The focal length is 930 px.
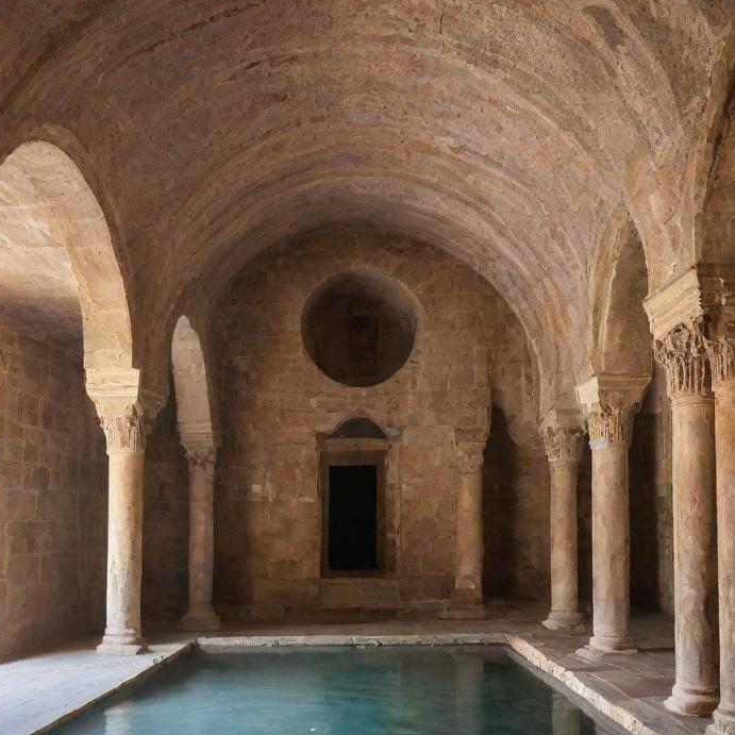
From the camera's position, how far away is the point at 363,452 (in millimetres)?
13761

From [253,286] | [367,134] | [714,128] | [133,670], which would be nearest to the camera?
[714,128]

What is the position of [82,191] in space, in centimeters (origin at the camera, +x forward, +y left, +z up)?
(768, 237, 146)

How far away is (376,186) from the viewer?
11.7 m

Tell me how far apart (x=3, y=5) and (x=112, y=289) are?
3733mm

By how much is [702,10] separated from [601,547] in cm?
553

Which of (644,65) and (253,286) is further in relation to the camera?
(253,286)

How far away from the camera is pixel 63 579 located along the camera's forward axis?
11.4 m

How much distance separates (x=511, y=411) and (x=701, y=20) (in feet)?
27.3

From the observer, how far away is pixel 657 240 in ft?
22.5

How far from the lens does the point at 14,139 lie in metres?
6.26

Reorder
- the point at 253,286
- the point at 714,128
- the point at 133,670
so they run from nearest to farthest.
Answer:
the point at 714,128, the point at 133,670, the point at 253,286

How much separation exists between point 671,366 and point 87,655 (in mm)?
6657

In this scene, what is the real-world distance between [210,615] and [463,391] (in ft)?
15.5

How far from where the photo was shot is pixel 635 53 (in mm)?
6463

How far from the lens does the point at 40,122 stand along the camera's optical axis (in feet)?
21.5

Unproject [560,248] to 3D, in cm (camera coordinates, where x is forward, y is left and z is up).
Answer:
(1021, -209, 129)

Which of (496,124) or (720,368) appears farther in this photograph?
(496,124)

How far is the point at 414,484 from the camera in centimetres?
1338

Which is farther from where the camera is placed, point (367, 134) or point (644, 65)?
point (367, 134)

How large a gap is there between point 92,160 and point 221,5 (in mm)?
1650

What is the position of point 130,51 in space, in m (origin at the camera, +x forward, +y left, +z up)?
(6.90, 1.76, 2.34)

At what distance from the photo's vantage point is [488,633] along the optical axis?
11.1m
